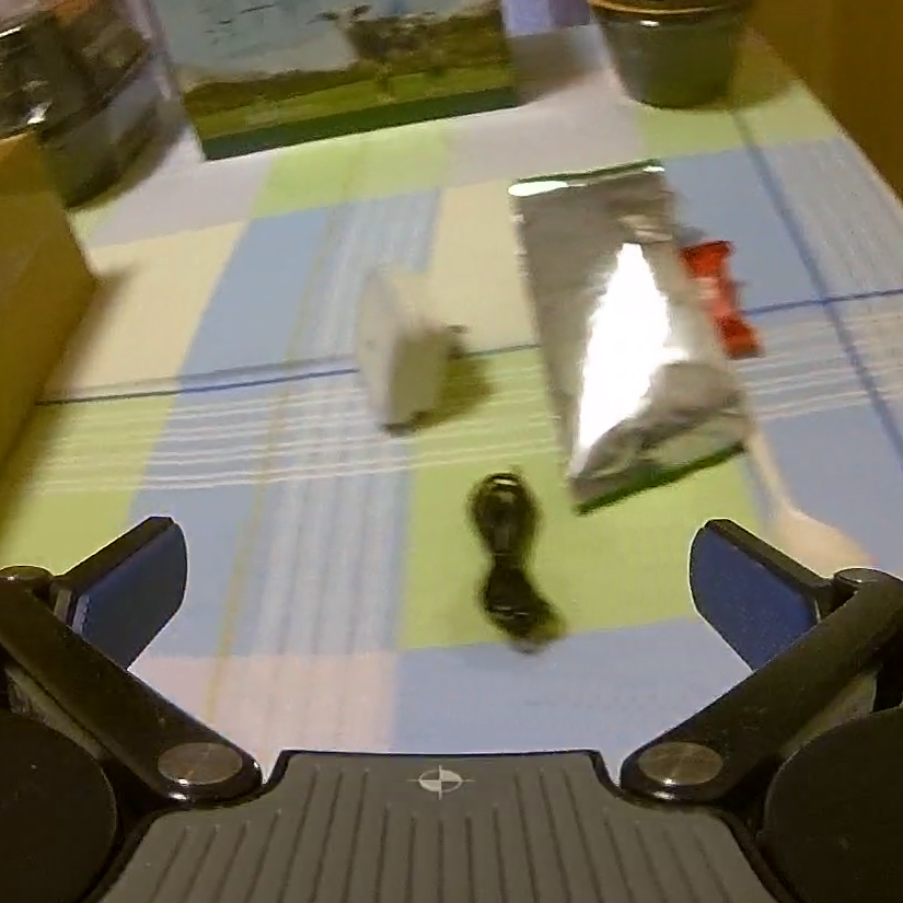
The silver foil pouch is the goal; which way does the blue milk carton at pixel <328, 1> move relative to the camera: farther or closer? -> Closer
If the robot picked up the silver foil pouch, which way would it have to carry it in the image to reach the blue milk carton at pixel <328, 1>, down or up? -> Up
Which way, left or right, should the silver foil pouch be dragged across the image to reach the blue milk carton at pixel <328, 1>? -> Left
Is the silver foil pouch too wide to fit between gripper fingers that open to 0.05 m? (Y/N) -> Y
